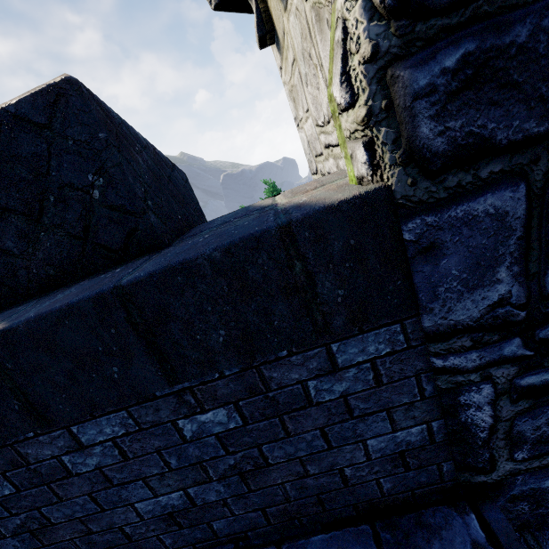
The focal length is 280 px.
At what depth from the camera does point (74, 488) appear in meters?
1.53

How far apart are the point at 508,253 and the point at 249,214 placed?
1.19 meters

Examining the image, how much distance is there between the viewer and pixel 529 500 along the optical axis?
1.54 m

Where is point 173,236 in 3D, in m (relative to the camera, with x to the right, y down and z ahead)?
(-0.69, -0.26, 1.95)

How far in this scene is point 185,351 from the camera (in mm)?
1236

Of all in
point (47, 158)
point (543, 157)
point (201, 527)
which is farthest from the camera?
point (201, 527)

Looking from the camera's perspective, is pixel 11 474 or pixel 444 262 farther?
pixel 11 474

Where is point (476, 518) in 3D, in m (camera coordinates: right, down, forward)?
(1.01, 1.22, 1.43)

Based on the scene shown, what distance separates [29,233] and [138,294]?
1.11 m

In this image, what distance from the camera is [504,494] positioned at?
1518 millimetres

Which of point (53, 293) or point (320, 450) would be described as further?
point (53, 293)

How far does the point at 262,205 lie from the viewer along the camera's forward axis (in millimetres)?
1972

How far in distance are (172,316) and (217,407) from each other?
1.68ft

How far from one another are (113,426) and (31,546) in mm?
1148

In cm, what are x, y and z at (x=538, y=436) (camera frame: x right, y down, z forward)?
(127, 78, 138)

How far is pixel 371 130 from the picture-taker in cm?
96

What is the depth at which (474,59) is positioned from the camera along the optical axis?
854 mm

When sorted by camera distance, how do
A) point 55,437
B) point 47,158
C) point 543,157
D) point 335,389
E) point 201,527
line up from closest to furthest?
point 543,157
point 335,389
point 55,437
point 47,158
point 201,527

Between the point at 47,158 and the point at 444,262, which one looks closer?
the point at 444,262

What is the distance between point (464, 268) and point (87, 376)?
64.7 inches

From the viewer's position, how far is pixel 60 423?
4.49 ft

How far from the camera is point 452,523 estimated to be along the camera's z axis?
144 cm

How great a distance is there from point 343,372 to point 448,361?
0.45 m
